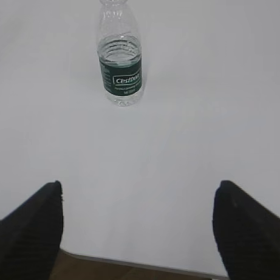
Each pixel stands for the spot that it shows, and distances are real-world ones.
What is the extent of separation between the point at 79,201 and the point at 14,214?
0.28 m

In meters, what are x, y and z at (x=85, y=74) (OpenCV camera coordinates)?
(-0.091, -0.109, 0.495)

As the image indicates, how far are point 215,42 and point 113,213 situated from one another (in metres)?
0.36

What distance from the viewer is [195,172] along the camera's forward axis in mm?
381

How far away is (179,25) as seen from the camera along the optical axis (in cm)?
56.7

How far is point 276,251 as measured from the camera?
7.3 centimetres

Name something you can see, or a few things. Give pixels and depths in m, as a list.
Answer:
- bottle [119,54]: 0.380 m

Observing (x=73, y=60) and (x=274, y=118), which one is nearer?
(x=274, y=118)

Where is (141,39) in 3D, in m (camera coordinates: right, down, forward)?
(0.003, -0.187, 0.547)

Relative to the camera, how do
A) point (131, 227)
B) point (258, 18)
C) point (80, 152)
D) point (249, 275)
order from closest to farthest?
point (249, 275) → point (131, 227) → point (80, 152) → point (258, 18)

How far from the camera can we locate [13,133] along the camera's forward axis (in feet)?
1.40

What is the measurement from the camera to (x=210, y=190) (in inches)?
14.39

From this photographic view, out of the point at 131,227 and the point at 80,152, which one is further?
the point at 80,152

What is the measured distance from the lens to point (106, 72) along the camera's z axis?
0.40 m

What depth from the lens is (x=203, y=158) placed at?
0.39 meters

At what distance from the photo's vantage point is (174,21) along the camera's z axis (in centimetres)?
57.6

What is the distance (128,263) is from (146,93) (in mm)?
250

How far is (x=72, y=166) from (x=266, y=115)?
0.926ft
